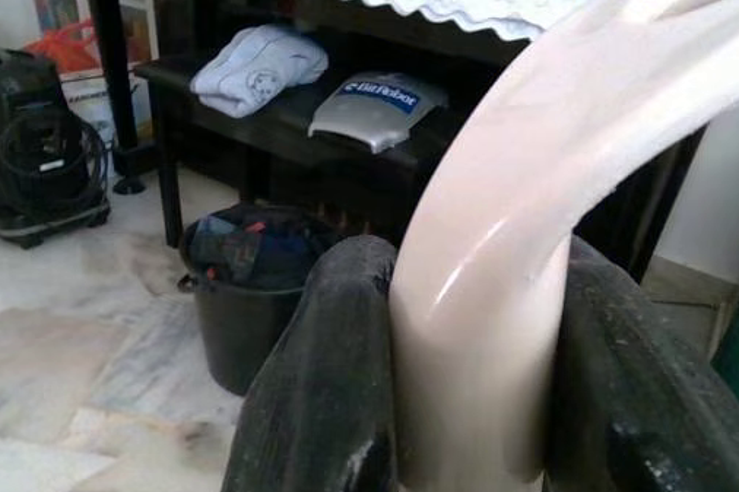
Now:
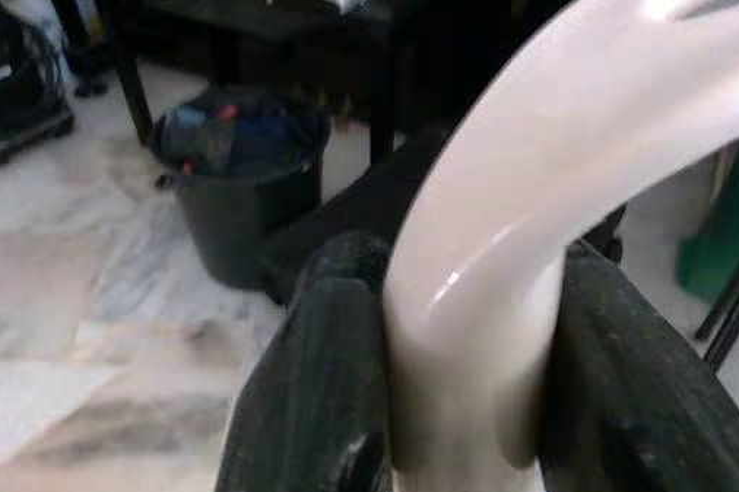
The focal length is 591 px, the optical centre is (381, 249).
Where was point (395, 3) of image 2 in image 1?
[420, 152]
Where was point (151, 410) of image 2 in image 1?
out of view
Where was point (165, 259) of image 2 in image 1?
[173, 355]
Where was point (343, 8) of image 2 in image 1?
[375, 148]
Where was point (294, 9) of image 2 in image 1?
[329, 143]
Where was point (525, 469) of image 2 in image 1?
on the gripper
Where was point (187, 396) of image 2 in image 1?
out of view
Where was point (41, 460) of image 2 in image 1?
out of view
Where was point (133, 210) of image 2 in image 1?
[150, 305]
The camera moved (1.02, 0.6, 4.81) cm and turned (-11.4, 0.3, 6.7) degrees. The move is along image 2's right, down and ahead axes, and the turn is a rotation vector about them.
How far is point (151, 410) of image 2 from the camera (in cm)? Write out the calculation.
Match in image 1: out of view, so can't triangulate
Depth ≈ 89.7 cm
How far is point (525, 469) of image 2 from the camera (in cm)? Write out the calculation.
Match in image 1: it moves with the camera, so can't triangulate
Depth ≈ 7.9 cm
